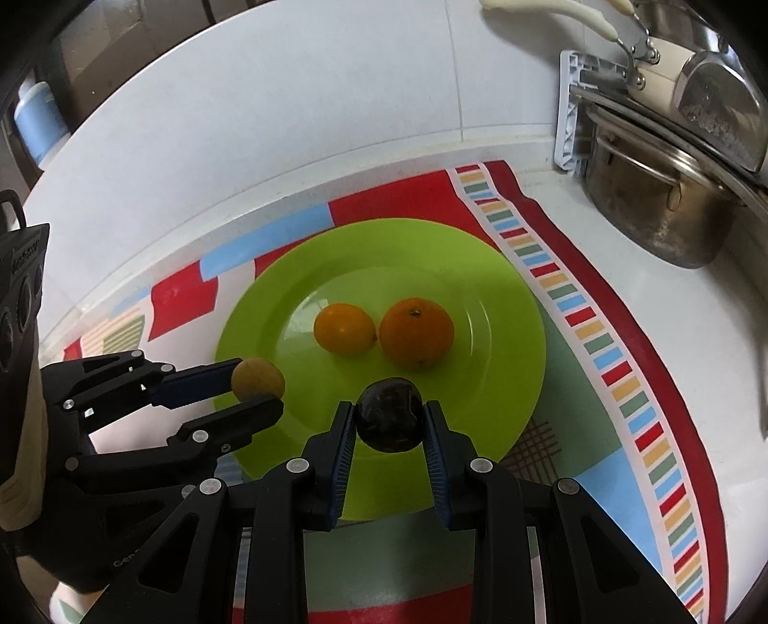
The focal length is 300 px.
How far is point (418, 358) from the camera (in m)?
0.156
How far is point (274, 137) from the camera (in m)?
0.223
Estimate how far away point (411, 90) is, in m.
0.217
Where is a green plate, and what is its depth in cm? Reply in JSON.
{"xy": [486, 384], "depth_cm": 15.4}
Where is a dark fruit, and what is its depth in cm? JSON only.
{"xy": [388, 410], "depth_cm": 10.6}
